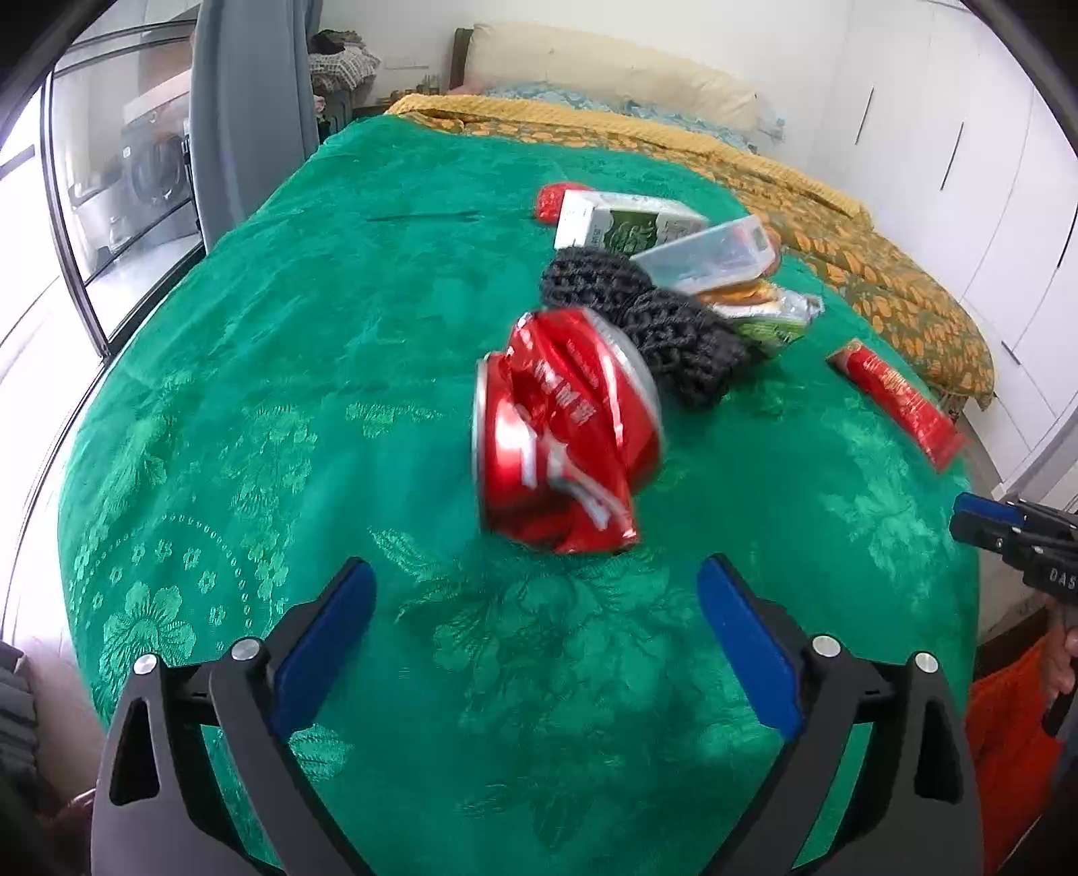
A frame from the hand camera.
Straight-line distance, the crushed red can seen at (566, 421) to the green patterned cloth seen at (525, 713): 3.3 inches.
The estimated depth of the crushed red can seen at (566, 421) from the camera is 4.5 inches.
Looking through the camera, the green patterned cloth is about 3.9 inches away.
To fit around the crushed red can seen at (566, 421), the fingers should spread 2.0 inches.
